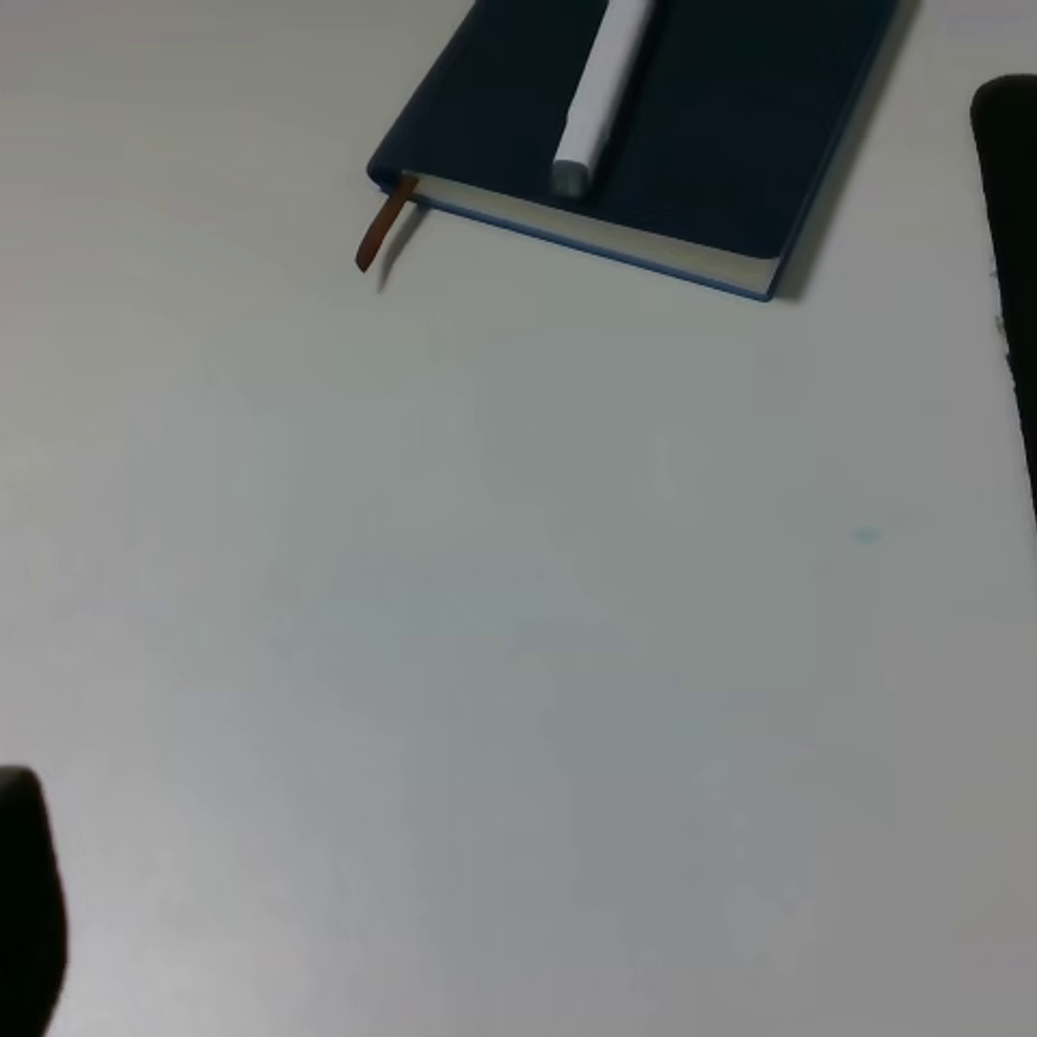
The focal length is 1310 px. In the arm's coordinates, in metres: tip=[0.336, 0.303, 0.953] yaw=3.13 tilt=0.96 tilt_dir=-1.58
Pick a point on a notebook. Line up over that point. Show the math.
Notebook: pixel (742, 91)
Where the gripper would land: below the picture
Offset right in the picture ~ 0.068 m
Offset up in the picture ~ 0.351 m
Picture right, in the arm's axes = (cos(yaw), sin(yaw)) = (cos(3.13), sin(3.13)) = (-1.000, 0.012)
Picture up, in the arm's axes = (-sin(yaw), cos(yaw)) = (-0.012, -1.000)
Move = offset right * picture right + offset up * picture up = 0.068 * (-1.000, 0.012) + 0.351 * (-0.012, -1.000) = (-0.072, -0.350) m
Goal = tip + move = (0.336, 0.303) + (-0.072, -0.350) = (0.264, -0.047) m
Length of the move = sqrt((-0.072)**2 + (-0.350)**2) = 0.357 m
Lined up to begin with (within 0.02 m)? 0.357 >= 0.02, so no
